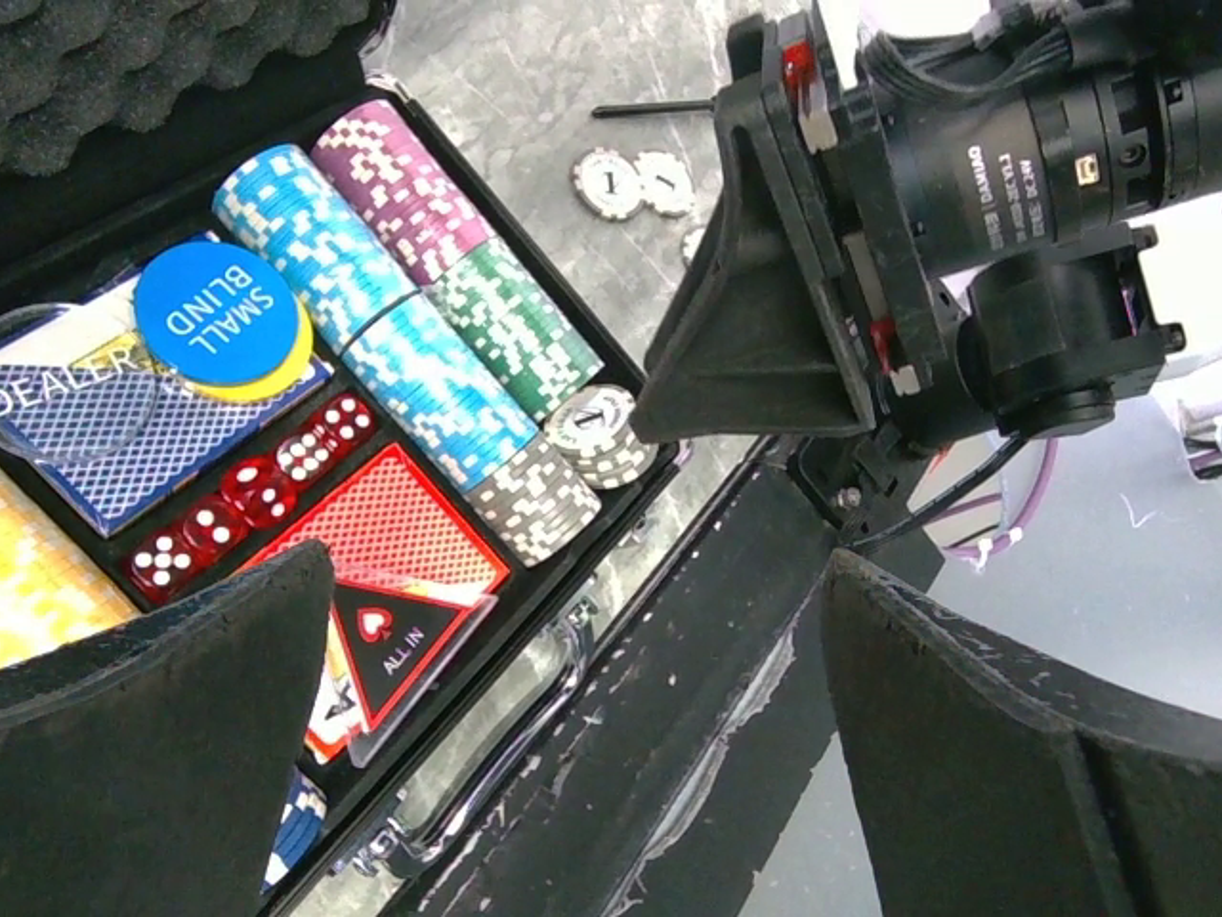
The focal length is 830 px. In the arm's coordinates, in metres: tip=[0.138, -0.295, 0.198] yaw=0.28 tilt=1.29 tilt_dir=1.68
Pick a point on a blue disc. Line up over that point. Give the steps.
Blue disc: at (214, 304)
Going straight down, the gripper lands at: (359, 651)
Gap right in the image ≈ -0.062 m
Gap up in the image ≈ 0.107 m
Image right, in the arm's axes = (cos(yaw), sin(yaw)) = (cos(0.28), sin(0.28)) = (0.961, 0.276)
Image up, in the arm's axes = (-sin(yaw), cos(yaw)) = (-0.276, 0.961)
Move = gap right · image right + gap up · image up = -0.062 · (0.961, 0.276) + 0.107 · (-0.276, 0.961) = (-0.089, 0.086) m
Goal = tip + move = (0.138, -0.295) + (-0.089, 0.086) = (0.049, -0.209) m
Length of the move = √((-0.089)² + 0.086²) = 0.124 m
Lined up already (within 0.02 m)? 0.124 ≥ 0.02, so no
